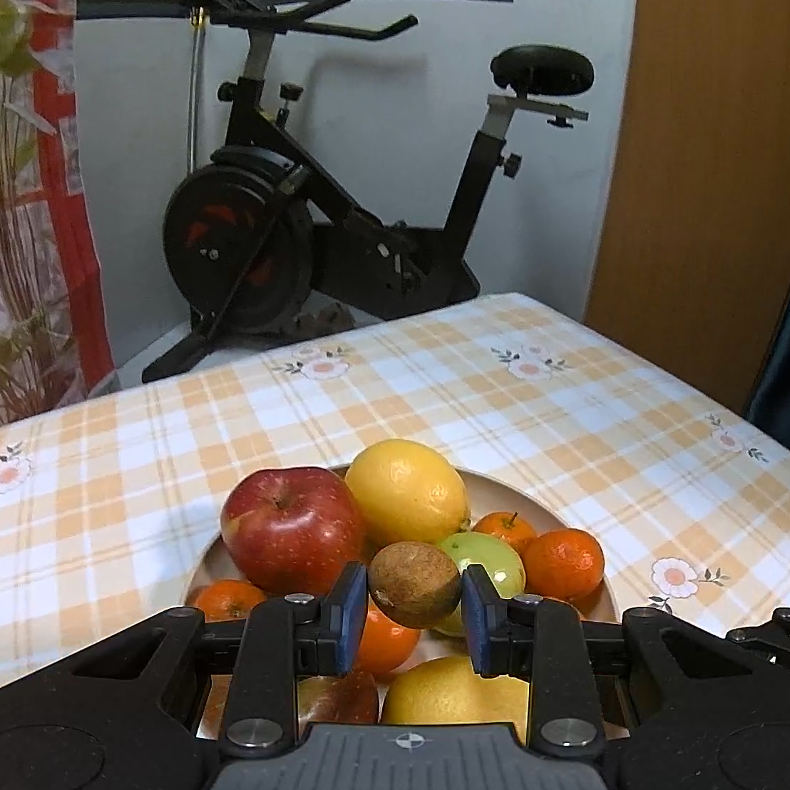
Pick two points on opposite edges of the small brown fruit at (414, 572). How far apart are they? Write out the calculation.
Actual size ≈ 2.4 cm
Edge pixels: (414, 542), (414, 628)
Size in the image = 628 − 542 = 86 px
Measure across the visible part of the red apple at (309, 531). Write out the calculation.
Actual size ≈ 6.3 cm
Edge pixels: (221, 531), (364, 531)
Size in the image = 364 − 221 = 143 px
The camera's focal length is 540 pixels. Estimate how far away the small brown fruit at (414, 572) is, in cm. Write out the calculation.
Depth = focal length × actual size / size in the image = 540 × 2.4 / 86 = 15.1 cm
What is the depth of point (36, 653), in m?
0.206
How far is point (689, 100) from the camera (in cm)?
53.1
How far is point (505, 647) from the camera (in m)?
0.102
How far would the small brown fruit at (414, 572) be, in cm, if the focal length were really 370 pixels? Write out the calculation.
Depth = focal length × actual size / size in the image = 370 × 2.4 / 86 = 10.3 cm
